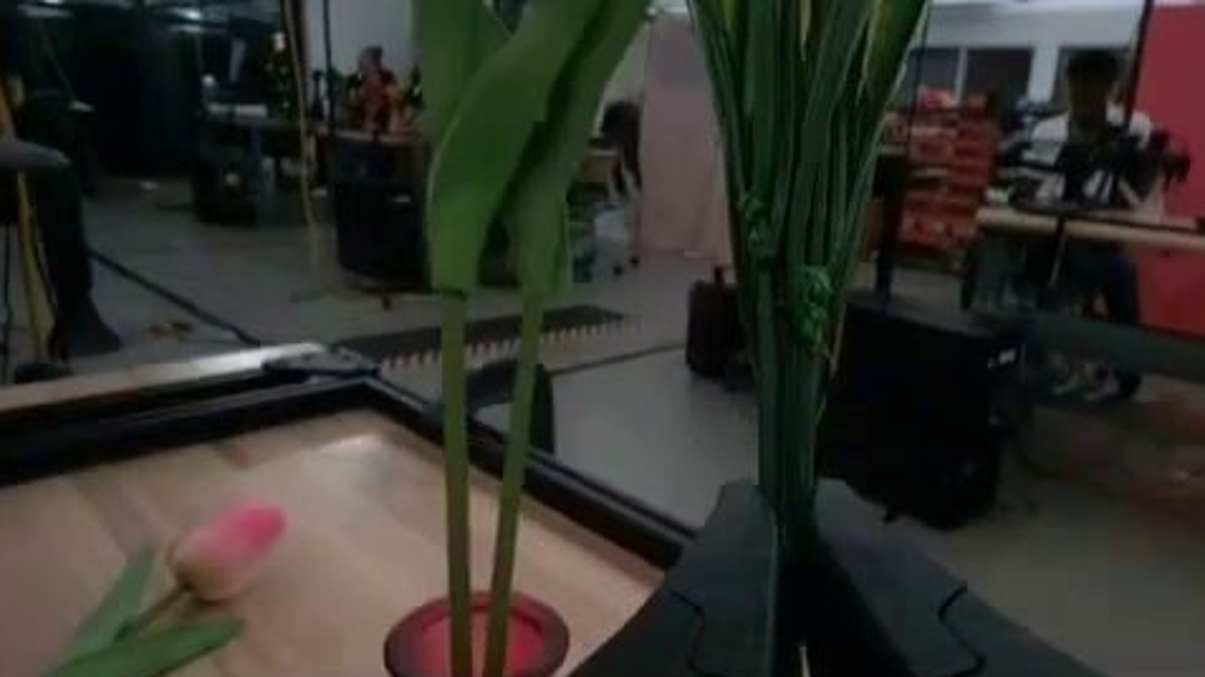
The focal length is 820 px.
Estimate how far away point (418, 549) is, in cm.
40.7
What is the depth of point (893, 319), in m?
2.220
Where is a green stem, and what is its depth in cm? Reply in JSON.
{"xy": [506, 551], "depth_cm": 18.2}
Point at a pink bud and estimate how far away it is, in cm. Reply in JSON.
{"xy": [218, 551], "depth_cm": 34.2}
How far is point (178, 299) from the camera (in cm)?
371.6
